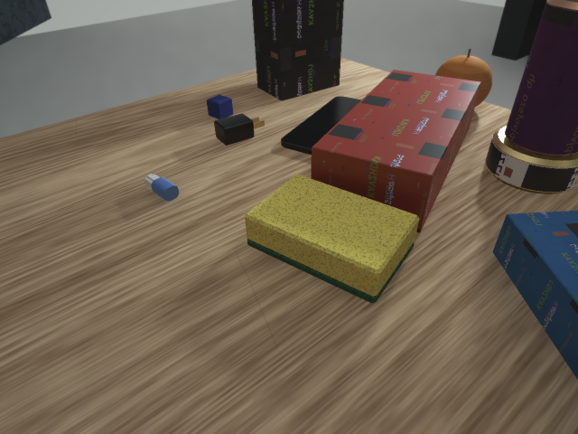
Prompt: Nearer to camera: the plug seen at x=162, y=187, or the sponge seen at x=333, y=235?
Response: sponge

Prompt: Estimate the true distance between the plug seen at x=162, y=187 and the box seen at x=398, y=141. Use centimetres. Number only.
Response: 21

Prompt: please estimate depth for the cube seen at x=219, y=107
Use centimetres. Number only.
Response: 52

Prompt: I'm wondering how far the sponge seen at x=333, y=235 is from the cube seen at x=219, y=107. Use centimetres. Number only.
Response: 29

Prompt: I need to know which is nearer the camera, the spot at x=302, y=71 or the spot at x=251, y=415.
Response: spot at x=251, y=415

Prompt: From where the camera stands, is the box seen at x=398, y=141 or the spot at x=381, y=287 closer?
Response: spot at x=381, y=287

